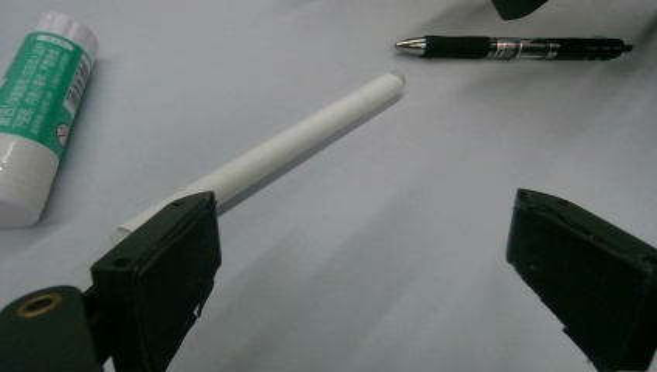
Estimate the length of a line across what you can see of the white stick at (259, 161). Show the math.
Actual span ~ 1.2 cm
Opposite edges: (253, 149), (267, 175)
Apparent span = sqrt((267 - 253)**2 + (175 - 149)**2) = 30 px
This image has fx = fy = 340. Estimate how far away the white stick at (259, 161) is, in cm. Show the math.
Depth = focal length * actual span / apparent span = 340 * 1.2 / 30 = 13.6 cm
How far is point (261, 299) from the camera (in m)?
0.12
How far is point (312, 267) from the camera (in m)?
0.13
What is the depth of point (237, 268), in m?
0.12
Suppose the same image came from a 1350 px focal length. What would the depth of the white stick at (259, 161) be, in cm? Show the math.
Depth = focal length * actual span / apparent span = 1350 * 1.2 / 30 = 54.0 cm
